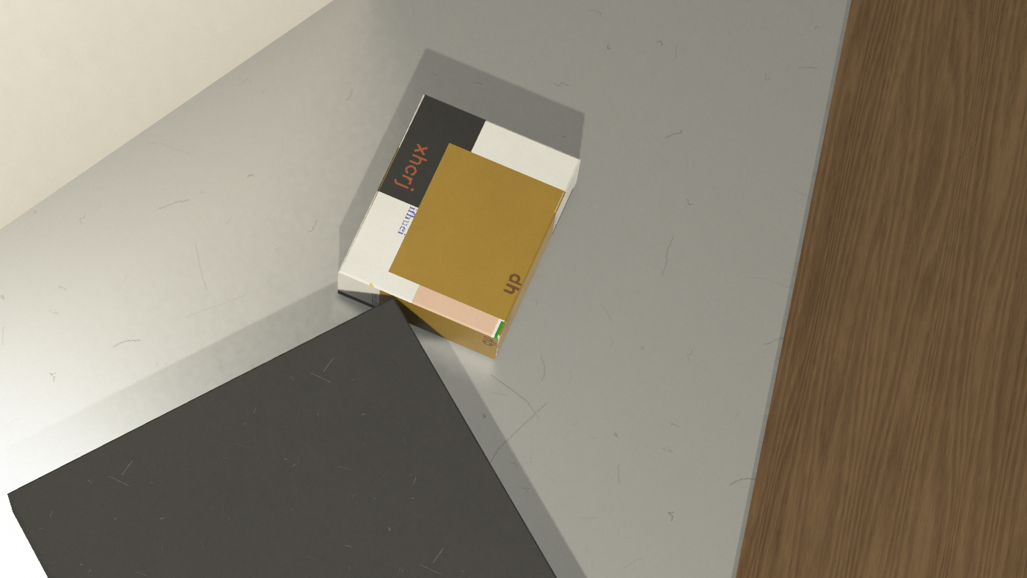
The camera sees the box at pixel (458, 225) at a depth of 5 ft.
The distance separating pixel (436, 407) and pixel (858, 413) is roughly 4 ft.
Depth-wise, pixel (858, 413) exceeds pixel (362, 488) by 3 ft.
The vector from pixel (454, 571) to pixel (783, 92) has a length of 1 ft.
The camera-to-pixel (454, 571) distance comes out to 5 ft.
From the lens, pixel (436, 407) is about 5 ft away.
